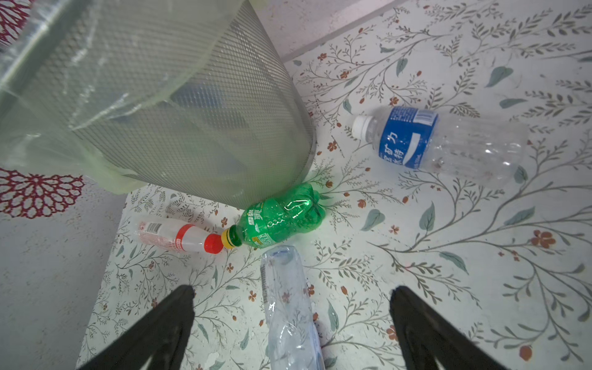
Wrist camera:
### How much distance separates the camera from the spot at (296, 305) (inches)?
roughly 10.8 inches

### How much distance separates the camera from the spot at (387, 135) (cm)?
roughly 23.7 centimeters

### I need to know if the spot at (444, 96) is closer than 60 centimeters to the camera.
yep

